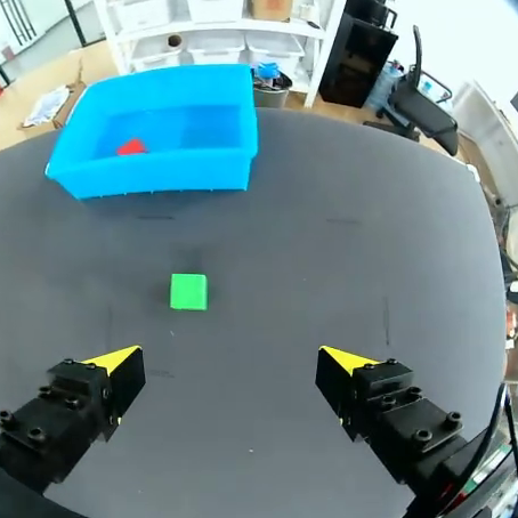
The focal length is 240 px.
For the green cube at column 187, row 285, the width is three centimetres.
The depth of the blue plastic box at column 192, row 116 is twenty-eight centimetres.
